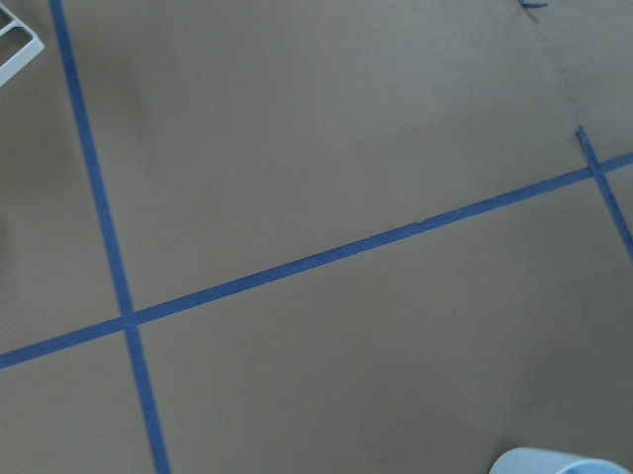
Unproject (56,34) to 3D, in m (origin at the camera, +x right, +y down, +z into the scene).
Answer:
(-0.218, -0.172, 0.383)

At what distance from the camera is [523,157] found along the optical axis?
406mm

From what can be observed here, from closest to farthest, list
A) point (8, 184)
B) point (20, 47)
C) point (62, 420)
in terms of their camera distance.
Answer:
point (62, 420) < point (8, 184) < point (20, 47)

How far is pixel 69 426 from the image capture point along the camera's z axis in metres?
0.303

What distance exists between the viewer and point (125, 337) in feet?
1.058

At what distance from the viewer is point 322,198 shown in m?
0.370

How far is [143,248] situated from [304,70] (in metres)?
0.204

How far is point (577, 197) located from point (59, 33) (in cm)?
46.4

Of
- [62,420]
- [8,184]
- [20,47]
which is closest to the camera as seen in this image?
[62,420]

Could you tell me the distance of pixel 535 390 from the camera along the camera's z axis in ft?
1.141

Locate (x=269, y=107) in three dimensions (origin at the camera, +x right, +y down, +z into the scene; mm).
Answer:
(-40, -112, 388)

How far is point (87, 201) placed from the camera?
34.6 centimetres

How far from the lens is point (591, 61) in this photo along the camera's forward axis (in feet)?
1.467

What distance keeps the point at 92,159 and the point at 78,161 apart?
0.40 inches

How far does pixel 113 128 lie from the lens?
1.198 ft

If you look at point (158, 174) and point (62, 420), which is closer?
point (62, 420)

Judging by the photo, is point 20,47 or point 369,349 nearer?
point 369,349

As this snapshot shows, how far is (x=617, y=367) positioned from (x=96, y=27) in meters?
0.510

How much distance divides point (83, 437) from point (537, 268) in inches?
14.14

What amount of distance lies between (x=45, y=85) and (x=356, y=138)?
25.5 cm

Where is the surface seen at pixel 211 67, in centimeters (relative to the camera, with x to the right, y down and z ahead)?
(-9.0, -14.7, 39.2)

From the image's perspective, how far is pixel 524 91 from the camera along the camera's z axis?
1.400ft

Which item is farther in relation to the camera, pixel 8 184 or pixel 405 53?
pixel 405 53
